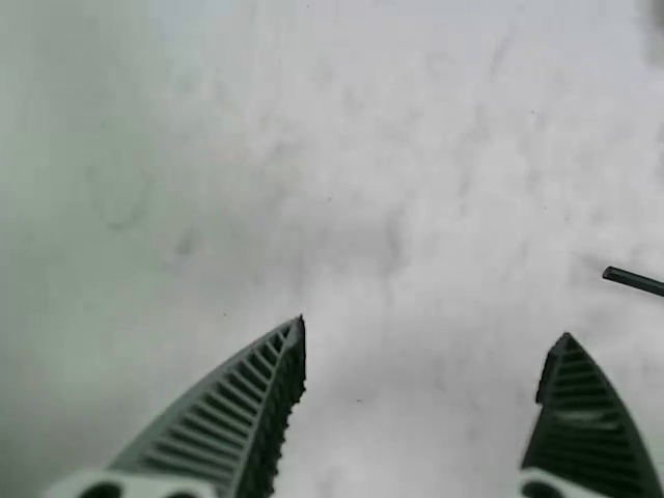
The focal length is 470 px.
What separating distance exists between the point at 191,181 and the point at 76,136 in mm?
50

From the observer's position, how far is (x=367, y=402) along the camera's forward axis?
179 millimetres

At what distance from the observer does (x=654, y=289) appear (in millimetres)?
176

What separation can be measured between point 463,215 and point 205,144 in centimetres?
10.5

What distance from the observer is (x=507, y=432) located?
17.6 centimetres

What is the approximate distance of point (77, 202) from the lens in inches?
7.35

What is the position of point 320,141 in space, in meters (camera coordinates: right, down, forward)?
(-0.005, -0.043, 0.185)

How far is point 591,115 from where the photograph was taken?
0.596ft

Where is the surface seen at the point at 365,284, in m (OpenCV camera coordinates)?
(0.013, 0.013, 0.181)

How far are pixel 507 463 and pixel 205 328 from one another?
125mm

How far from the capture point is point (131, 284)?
184 millimetres

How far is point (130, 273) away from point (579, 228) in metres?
0.175

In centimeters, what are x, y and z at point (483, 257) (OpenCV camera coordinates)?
(5.8, 0.3, 18.1)

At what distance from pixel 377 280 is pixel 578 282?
0.250 ft

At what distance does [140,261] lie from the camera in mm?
185

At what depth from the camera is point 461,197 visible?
0.182m

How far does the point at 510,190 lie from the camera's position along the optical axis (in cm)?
18.2

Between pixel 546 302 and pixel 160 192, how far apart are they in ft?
0.511
